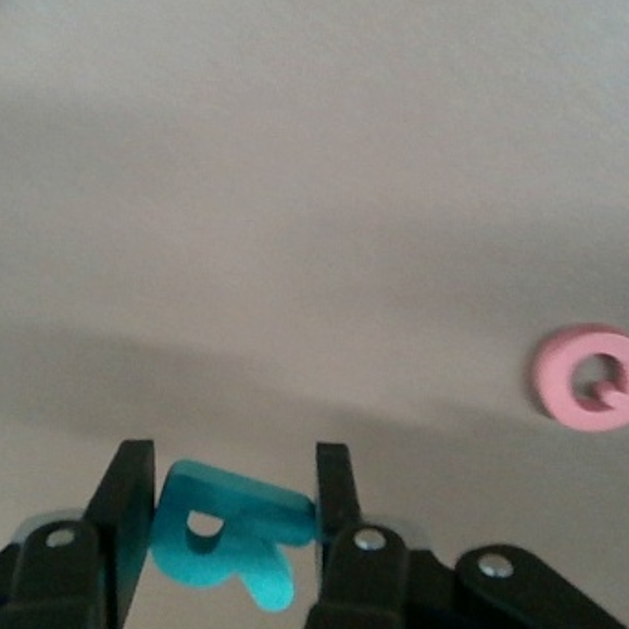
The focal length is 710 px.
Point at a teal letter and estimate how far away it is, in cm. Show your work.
Position in the image: (230, 536)
Endpoints: (156, 512), (282, 552)
Apparent span = √((282 − 156)² + (552 − 512)²) = 132 px
Physical span ≈ 2.8 cm
Depth = focal length × physical span ÷ apparent span = 710 × 2.8 ÷ 132 = 15.1 cm
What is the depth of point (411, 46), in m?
0.20
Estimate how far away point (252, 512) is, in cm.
14.7
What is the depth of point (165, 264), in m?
0.22
